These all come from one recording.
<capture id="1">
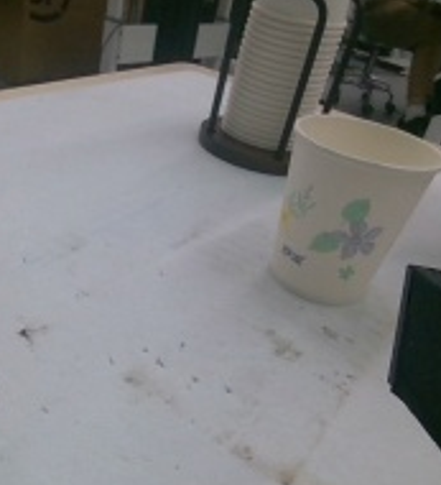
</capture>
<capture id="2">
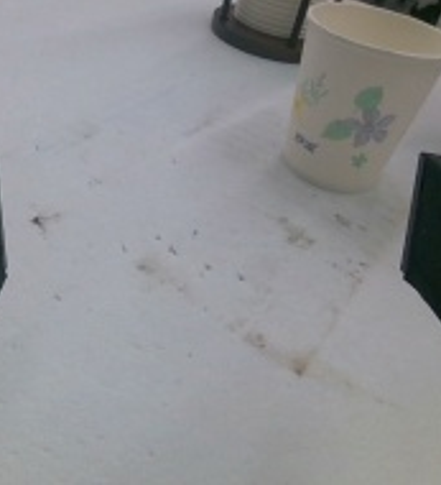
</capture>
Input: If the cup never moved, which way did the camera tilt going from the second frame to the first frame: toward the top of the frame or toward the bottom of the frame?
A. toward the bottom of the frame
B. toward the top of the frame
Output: B
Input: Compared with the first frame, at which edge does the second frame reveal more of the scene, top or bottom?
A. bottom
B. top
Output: A
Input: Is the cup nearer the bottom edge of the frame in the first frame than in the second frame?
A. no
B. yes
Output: B
